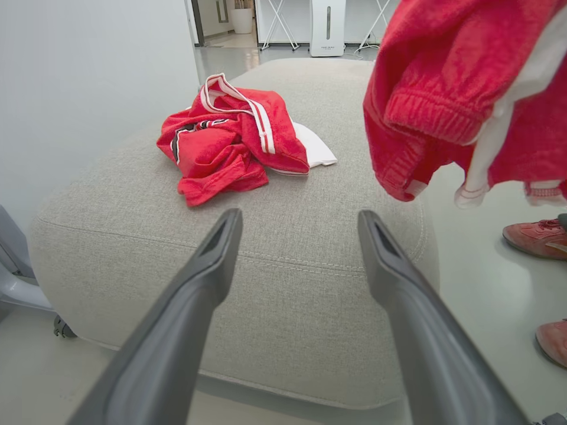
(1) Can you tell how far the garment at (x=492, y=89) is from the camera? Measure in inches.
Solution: 4.6
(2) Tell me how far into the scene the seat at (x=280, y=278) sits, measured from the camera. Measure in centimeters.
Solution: 29.6
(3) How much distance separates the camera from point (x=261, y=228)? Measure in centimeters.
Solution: 31.6
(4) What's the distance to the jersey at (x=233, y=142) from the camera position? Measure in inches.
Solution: 14.3
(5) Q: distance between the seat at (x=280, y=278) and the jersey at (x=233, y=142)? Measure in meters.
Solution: 0.180
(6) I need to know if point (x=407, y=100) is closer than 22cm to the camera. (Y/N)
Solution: Y
